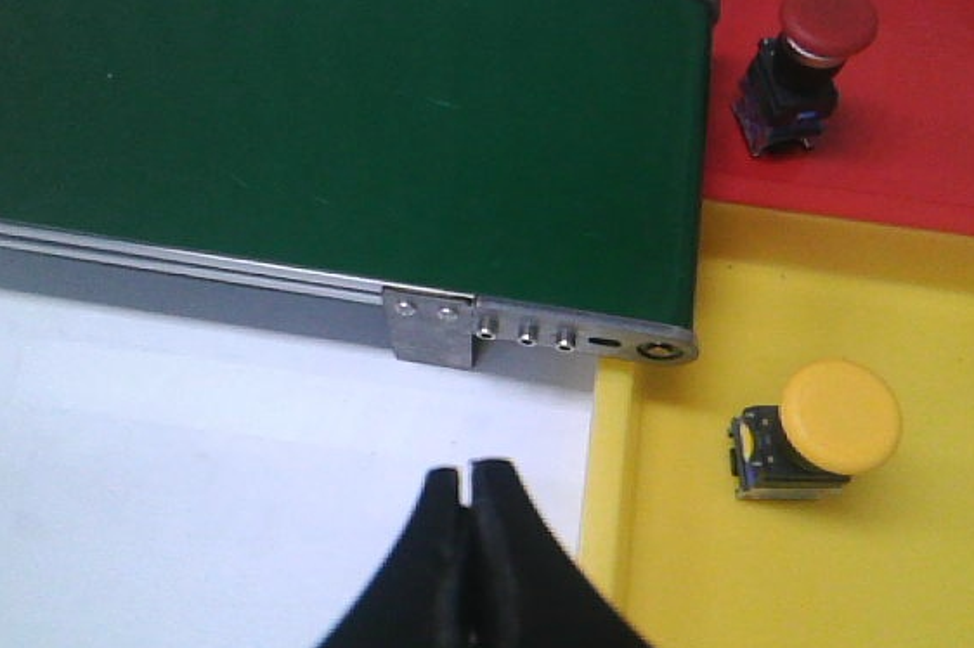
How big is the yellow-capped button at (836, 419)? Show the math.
True size ≈ 3.7 cm
Opposite edges: (801, 455), (879, 378)
Size in pixels = sqrt((879 - 801)^2 + (455 - 378)^2) = 110 px
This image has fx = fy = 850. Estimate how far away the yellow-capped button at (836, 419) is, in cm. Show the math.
Depth = focal length * true size / size in pixels = 850 * 3.7 / 110 = 28.6 cm
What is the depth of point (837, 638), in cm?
32.0
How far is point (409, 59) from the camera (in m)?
0.342
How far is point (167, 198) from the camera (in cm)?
31.7
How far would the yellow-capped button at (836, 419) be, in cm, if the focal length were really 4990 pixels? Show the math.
Depth = focal length * true size / size in pixels = 4990 * 3.7 / 110 = 167.8 cm
